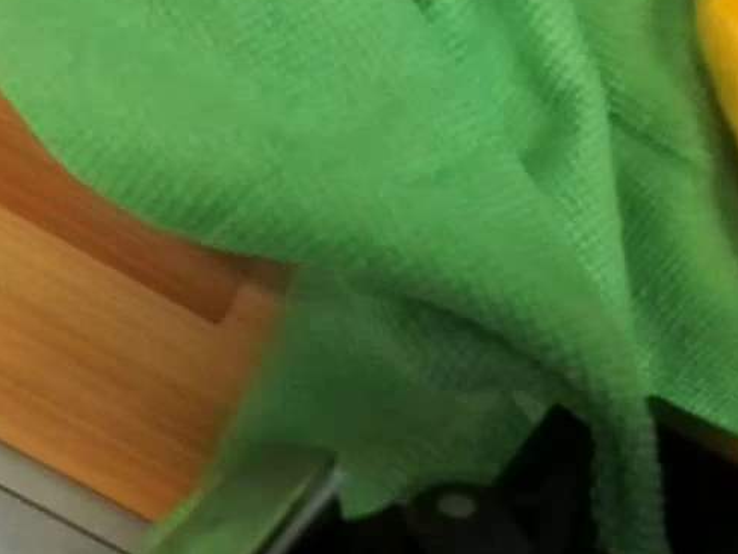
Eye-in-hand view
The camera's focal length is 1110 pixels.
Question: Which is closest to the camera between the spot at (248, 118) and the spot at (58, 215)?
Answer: The spot at (248, 118)

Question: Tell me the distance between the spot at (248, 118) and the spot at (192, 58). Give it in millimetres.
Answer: ~16 mm

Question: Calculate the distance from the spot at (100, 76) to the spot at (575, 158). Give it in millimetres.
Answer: ~79 mm

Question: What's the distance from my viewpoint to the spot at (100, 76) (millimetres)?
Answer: ~186 mm

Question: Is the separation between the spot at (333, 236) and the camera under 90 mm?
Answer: No

